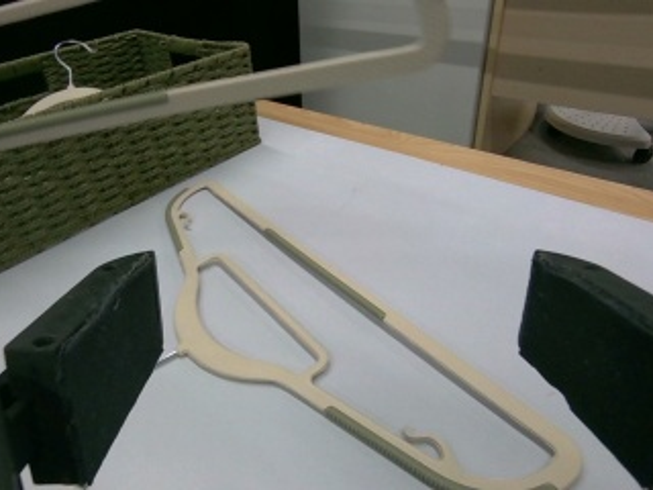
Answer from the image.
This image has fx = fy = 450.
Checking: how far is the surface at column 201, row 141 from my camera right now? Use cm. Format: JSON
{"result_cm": 49.8}
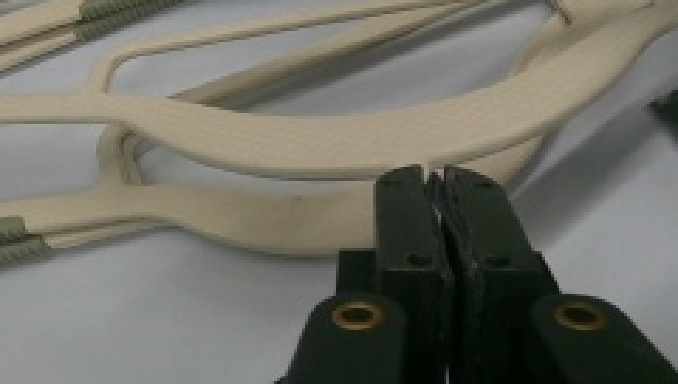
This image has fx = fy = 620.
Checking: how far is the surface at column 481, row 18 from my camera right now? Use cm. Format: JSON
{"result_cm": 20.1}
